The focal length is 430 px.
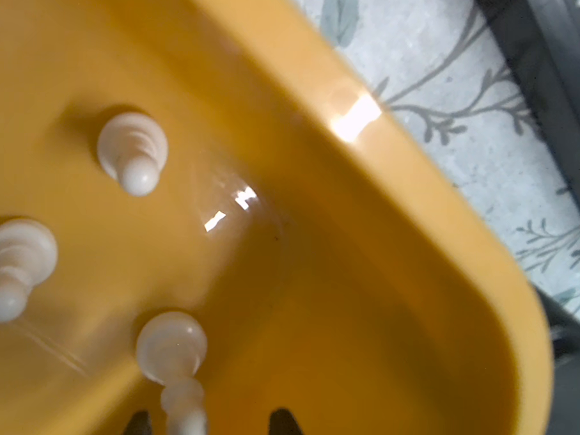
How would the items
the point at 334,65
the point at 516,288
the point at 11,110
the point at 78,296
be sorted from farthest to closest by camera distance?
the point at 78,296 > the point at 11,110 > the point at 516,288 > the point at 334,65

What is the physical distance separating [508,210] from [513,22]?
57 mm

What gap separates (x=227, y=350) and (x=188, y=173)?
51mm

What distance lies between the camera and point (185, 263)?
112 millimetres

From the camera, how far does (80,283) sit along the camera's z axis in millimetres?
104

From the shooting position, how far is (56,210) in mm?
94

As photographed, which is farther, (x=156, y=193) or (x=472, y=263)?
(x=156, y=193)

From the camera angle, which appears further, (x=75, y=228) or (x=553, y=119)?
(x=553, y=119)

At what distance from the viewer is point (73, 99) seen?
86mm

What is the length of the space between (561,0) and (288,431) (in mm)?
106

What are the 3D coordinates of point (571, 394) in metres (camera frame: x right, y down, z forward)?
(0.049, 0.029, 0.090)

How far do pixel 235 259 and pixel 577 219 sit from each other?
11.7 centimetres

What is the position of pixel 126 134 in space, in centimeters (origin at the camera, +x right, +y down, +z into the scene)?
(-3.5, -1.7, 8.7)

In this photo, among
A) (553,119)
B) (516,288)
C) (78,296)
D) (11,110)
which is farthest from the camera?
(553,119)

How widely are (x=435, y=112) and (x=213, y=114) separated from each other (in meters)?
0.064

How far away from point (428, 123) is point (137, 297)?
3.60 inches

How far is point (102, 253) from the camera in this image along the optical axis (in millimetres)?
103

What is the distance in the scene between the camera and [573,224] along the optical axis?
163 mm

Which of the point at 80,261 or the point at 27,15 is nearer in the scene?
the point at 27,15

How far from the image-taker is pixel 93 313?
109mm

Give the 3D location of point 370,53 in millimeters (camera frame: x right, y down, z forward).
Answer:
(19, -39, 112)

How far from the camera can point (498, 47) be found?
125 millimetres

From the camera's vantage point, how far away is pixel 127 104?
0.091 m
